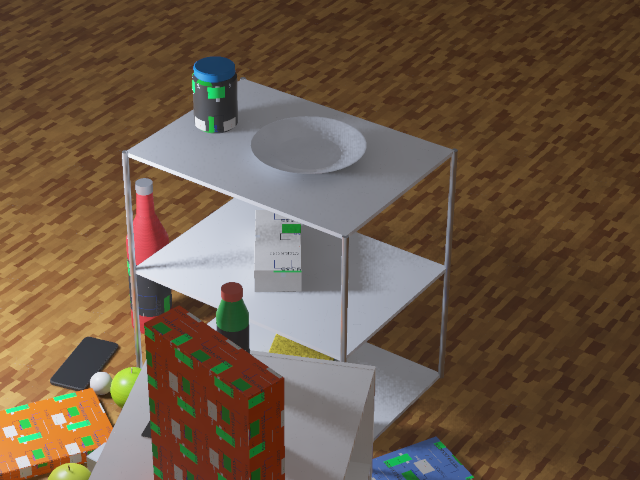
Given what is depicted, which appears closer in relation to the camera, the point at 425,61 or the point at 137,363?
the point at 137,363

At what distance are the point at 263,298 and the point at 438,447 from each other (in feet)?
1.248

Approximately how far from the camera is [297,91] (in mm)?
3760

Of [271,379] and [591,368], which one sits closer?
[271,379]

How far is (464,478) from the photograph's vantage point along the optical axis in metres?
2.622

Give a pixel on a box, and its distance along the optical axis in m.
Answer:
(277, 253), 2.692 m

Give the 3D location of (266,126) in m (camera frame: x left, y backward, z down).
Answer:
(0.087, -2.637, -0.184)

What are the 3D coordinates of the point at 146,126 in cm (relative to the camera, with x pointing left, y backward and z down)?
(38.6, -361.7, -25.2)

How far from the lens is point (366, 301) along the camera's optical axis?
104.52 inches

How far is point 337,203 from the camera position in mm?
2478

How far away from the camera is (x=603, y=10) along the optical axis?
413.9cm

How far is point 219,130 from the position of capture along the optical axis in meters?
2.648

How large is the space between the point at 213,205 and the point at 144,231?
1.618 ft

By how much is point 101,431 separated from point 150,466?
59.3 centimetres

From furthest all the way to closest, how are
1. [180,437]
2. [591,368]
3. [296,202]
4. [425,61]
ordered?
[425,61], [591,368], [296,202], [180,437]

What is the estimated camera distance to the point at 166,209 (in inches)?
130.97

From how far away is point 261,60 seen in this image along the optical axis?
3891mm

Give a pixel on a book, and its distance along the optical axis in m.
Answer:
[420,463], 2.652 m

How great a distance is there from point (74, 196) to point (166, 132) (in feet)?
2.486
